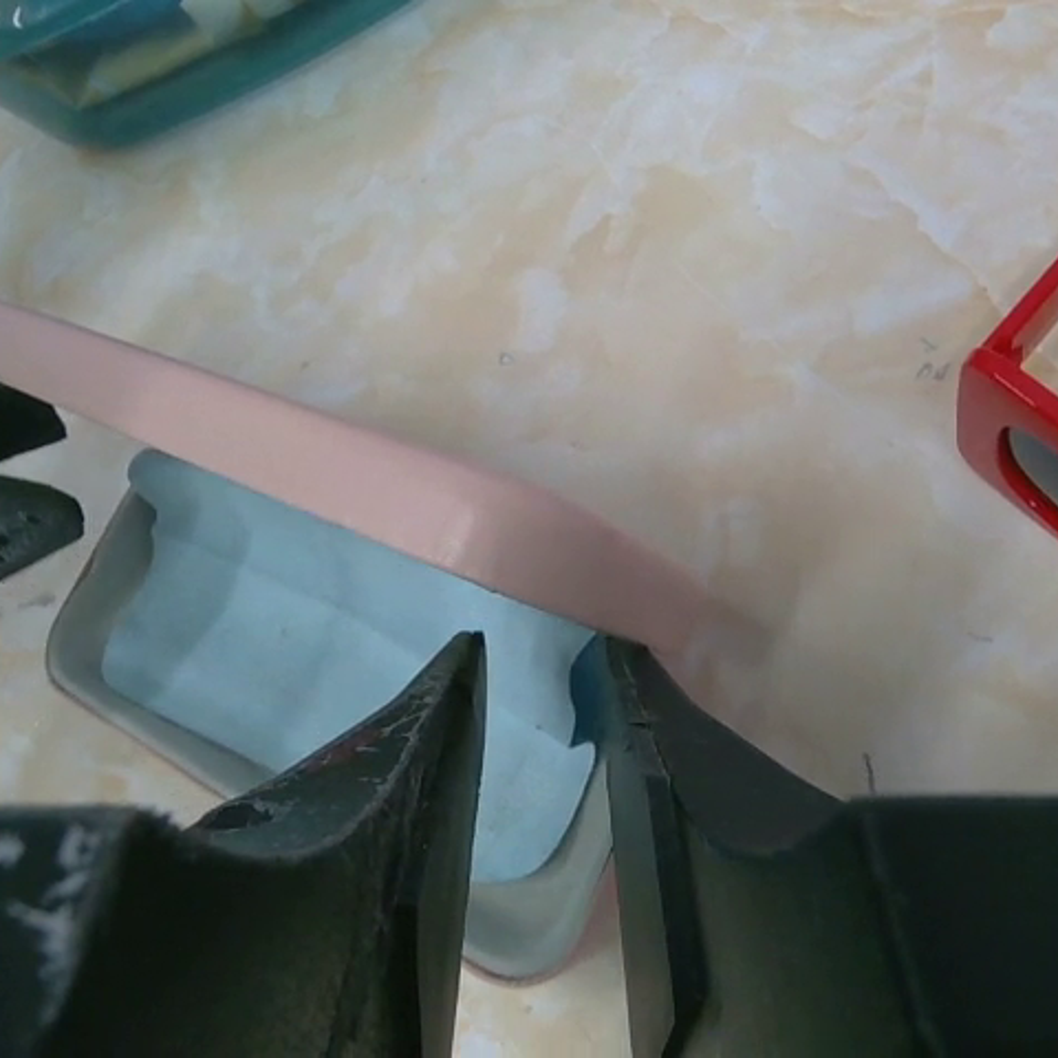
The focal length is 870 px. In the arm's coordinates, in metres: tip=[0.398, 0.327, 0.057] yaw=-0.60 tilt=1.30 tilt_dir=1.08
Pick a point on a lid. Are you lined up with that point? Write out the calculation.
Lid: pixel (494, 530)
Going straight down, the gripper lands at: (544, 653)
Offset right in the picture ~ 0.010 m (measured parallel to the ground, though from here the point appears left of the landing spot)
Offset up in the picture ~ 0.003 m
Picture right, in the arm's axes = (cos(yaw), sin(yaw)) = (cos(-0.60), sin(-0.60)) = (0.825, -0.565)
Picture up, in the arm's axes = (-sin(yaw), cos(yaw)) = (0.565, 0.825)
Move = offset right * picture right + offset up * picture up = 0.010 * (0.825, -0.565) + 0.003 * (0.565, 0.825) = (0.010, -0.003) m
New position = tip + move = (0.398, 0.327) + (0.010, -0.003) = (0.408, 0.324) m
Distance to move = sqrt(0.010**2 + (-0.003)**2) = 0.010 m
Lined up (within 0.02 m)? 0.010 < 0.02, so yes
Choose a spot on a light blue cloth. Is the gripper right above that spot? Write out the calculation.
Light blue cloth: pixel (274, 627)
Going straight down, the gripper lands at: (544, 653)
Offset right in the picture ~ -0.087 m
Offset up in the picture ~ 0.024 m
Picture right, in the arm's axes = (cos(yaw), sin(yaw)) = (cos(-0.60), sin(-0.60)) = (0.825, -0.565)
Picture up, in the arm's axes = (-sin(yaw), cos(yaw)) = (0.565, 0.825)
Move = offset right * picture right + offset up * picture up = -0.087 * (0.825, -0.565) + 0.024 * (0.565, 0.825) = (-0.058, 0.069) m
New position = tip + move = (0.398, 0.327) + (-0.058, 0.069) = (0.340, 0.396) m
Distance to move = sqrt((-0.058)**2 + 0.069**2) = 0.090 m
Lined up (within 0.02 m)? 0.090 >= 0.02, so no
